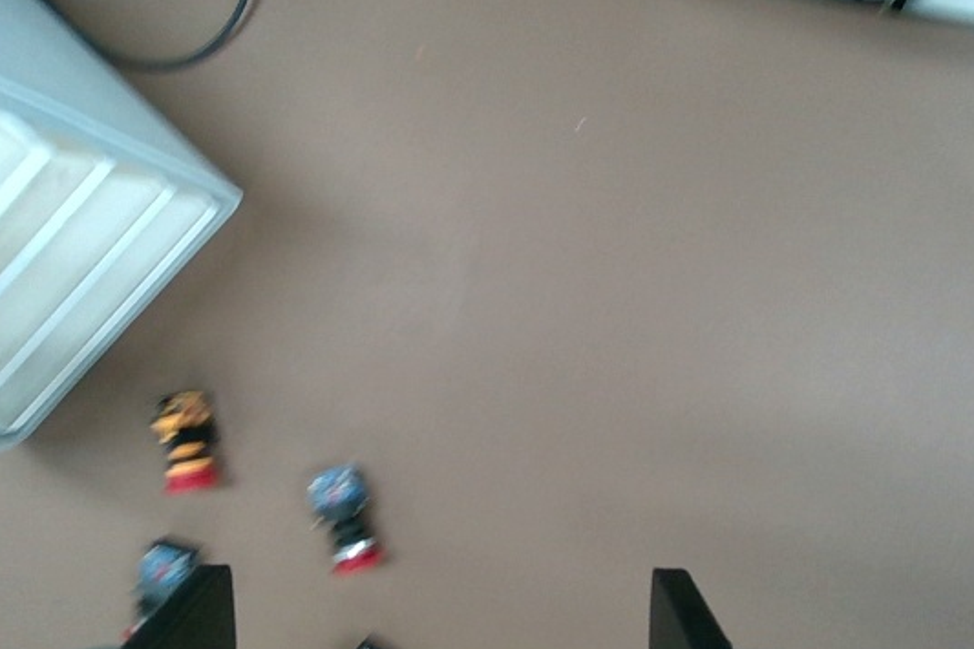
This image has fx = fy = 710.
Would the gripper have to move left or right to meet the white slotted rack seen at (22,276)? left
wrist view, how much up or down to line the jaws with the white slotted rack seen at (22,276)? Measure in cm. up 7.8 cm
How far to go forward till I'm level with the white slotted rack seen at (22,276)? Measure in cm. 28.5 cm
